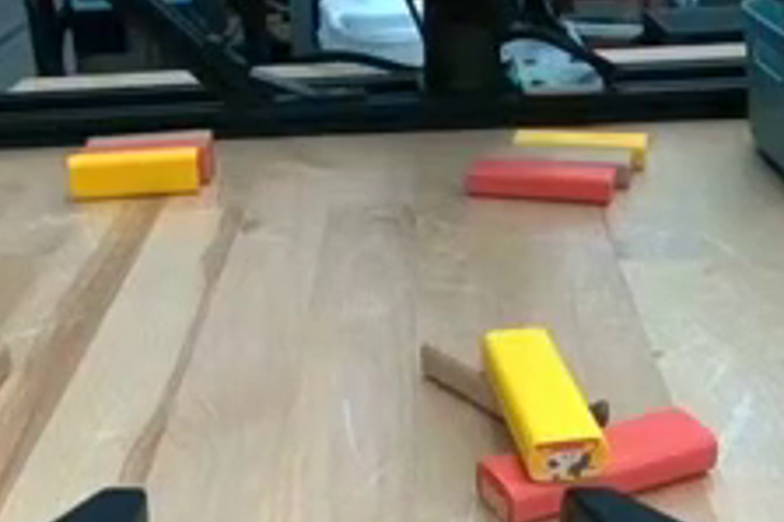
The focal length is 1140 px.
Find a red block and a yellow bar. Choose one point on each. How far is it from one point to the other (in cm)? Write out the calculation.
Red block: pixel (505, 176), depth ~ 59.9 cm
Yellow bar: pixel (131, 173), depth ~ 64.5 cm
Difference in the image plane ~ 20.3 cm
Depth difference = 64.5 - 59.9 = 4.6 cm
Total distance = sqrt(difference in the image plane**2 + depth difference**2) = sqrt(20.3**2 + 4.6**2) = 20.8 cm
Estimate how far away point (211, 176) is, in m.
0.671
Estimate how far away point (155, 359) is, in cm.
47.4
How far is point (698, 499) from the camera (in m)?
0.358
